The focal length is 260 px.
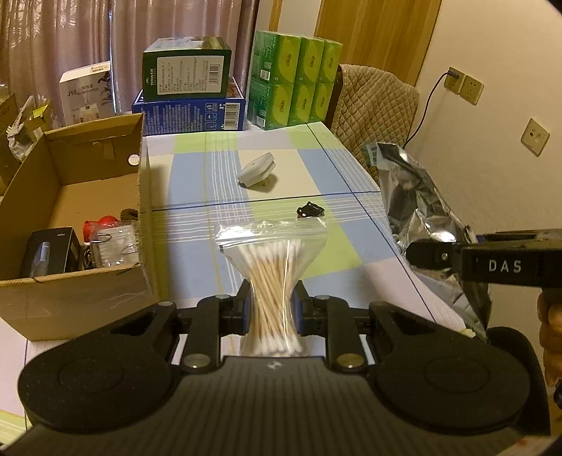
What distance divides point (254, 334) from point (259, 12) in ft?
5.111

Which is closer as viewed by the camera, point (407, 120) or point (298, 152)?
point (298, 152)

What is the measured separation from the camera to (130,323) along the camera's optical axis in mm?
76

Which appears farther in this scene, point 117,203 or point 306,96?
point 306,96

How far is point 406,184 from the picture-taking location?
0.181 m

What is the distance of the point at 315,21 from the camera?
64.3 cm

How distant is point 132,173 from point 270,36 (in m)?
0.441

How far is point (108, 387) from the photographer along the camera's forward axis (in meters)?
0.042

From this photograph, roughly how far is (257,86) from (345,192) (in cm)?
35.7

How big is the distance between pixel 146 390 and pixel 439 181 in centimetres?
109.2

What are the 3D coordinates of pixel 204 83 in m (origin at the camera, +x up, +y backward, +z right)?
(0.321, -0.529, -0.160)

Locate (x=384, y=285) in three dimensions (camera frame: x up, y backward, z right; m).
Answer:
(-0.099, -0.374, 0.172)

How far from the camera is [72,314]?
19.5 centimetres

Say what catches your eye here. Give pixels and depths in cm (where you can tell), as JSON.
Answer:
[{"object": "table", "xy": [355, 181], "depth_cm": 57.1}, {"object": "cream wall", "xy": [499, 63]}]

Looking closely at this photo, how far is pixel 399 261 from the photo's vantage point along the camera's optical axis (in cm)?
41.3

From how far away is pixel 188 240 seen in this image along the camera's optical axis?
38.4cm

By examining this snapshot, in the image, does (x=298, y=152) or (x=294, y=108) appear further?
(x=294, y=108)

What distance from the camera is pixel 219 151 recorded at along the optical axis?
568 mm
